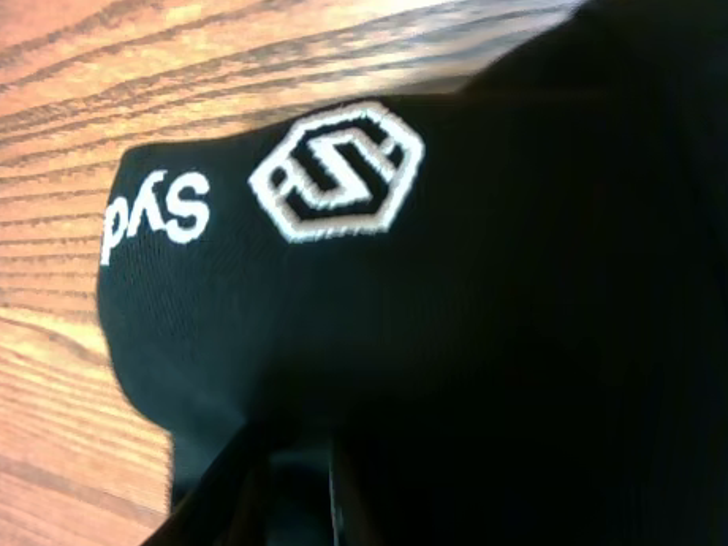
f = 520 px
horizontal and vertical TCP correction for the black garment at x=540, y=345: 5 cm to the right, then 1 cm up
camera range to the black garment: 10 cm
